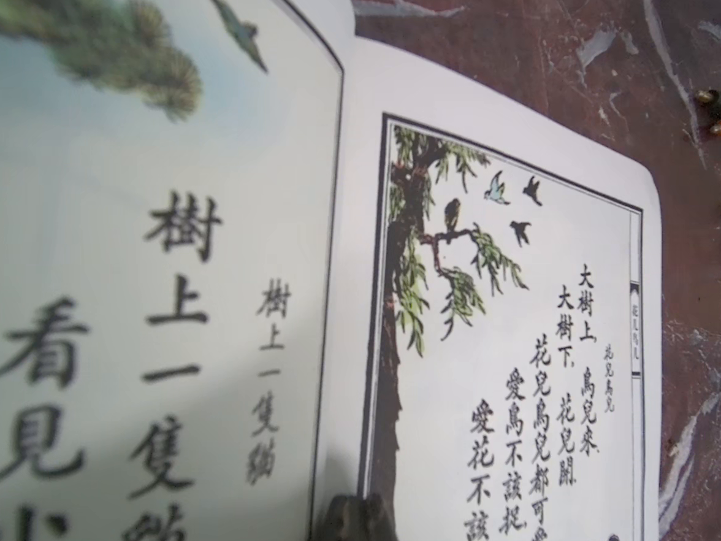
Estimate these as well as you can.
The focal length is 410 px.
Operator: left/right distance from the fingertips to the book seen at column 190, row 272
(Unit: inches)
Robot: left by 1.0 in
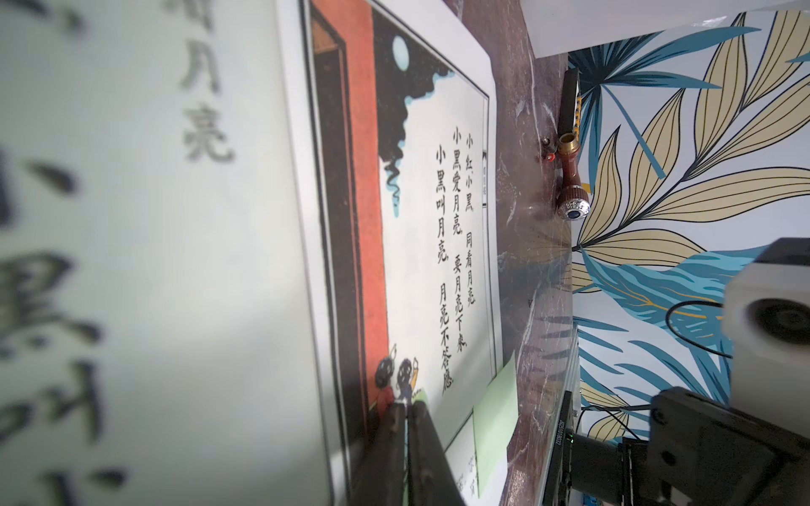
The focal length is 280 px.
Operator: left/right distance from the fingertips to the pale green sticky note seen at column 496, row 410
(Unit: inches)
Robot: right by 2.4 in
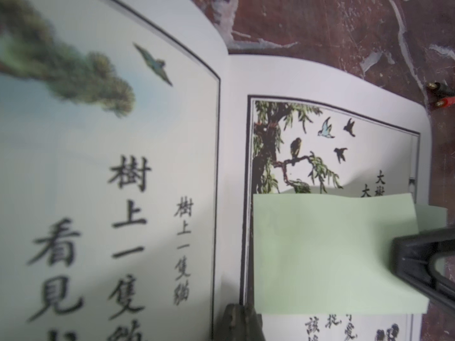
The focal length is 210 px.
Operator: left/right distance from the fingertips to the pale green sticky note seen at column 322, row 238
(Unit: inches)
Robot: right by 1.7 in
